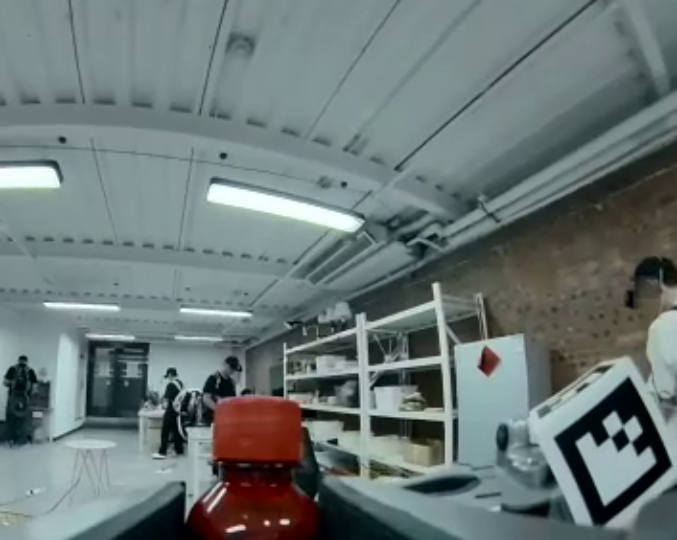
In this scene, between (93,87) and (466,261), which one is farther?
(466,261)

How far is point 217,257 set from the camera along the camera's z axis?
3.42 meters

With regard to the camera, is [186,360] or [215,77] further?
[186,360]

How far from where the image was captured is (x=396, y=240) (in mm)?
3091

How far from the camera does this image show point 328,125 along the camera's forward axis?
2.02 m

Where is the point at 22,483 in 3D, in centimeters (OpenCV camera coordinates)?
(-333.0, 222.2, 131.9)

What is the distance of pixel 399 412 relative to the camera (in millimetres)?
2385

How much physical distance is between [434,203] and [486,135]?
709 mm

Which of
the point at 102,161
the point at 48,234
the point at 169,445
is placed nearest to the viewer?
the point at 102,161

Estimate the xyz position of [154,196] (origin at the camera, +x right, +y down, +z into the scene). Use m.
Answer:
(-1.576, -0.742, 2.271)

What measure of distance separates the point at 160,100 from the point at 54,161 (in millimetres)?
770

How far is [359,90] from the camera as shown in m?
1.80

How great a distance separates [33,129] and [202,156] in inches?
46.04

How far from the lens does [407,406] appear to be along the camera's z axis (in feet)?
7.76

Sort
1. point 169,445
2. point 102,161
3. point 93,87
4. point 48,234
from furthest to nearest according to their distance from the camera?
1. point 169,445
2. point 48,234
3. point 102,161
4. point 93,87

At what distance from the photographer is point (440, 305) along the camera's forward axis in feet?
7.60

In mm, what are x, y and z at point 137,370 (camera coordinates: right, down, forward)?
(-3837, 1854, 4428)

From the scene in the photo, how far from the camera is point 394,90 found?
71.75 inches

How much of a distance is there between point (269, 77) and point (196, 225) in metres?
1.75

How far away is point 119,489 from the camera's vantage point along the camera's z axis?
1957 millimetres

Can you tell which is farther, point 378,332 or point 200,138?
point 378,332

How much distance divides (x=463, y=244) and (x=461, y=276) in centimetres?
32.6

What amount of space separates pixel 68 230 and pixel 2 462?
3461mm
